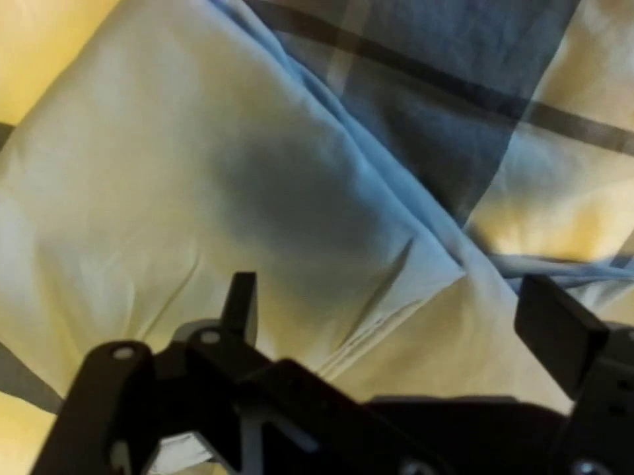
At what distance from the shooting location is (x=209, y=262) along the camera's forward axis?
0.210 m

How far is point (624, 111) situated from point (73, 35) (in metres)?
0.227

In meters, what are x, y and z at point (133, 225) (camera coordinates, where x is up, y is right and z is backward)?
(0.005, -0.081, -0.208)

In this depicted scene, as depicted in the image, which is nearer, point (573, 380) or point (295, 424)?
point (295, 424)

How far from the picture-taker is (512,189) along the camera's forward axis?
217 millimetres

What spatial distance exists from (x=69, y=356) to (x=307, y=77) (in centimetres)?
16.7

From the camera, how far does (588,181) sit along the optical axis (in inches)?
8.45

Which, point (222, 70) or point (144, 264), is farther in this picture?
point (144, 264)

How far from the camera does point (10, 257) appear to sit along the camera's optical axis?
210mm

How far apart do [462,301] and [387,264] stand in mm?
36

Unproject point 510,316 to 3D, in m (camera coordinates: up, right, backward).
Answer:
(-0.032, 0.078, -0.201)

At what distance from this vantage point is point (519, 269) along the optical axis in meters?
0.233

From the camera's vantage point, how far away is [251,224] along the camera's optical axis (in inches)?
8.02

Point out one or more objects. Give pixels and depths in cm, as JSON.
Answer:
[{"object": "t-shirt", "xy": [131, 165], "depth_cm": 20.0}]

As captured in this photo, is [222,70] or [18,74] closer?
[222,70]

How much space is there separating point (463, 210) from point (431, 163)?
0.027 metres

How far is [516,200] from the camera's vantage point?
220 mm

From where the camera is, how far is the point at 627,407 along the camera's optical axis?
88 mm
